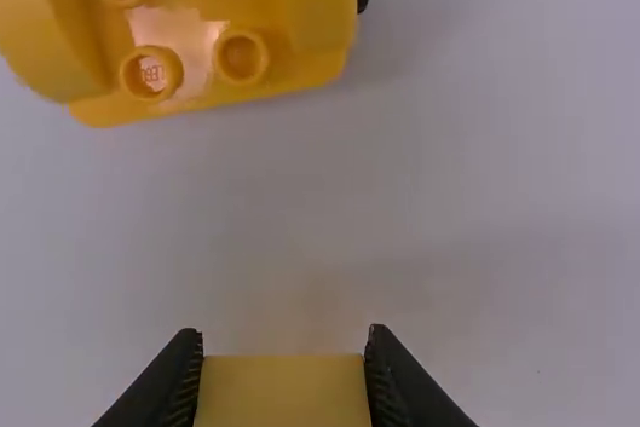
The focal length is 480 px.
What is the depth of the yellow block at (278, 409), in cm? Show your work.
Real span: about 3.0 cm
Opposite edges: (197, 409), (368, 409)
Span in pixels = 368 - 197 = 171 px
Depth = focal length * real span / span in pixels = 480 * 3.0 / 171 = 8.4 cm
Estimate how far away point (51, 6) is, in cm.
6.7
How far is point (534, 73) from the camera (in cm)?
9.8
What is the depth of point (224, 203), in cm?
11.0
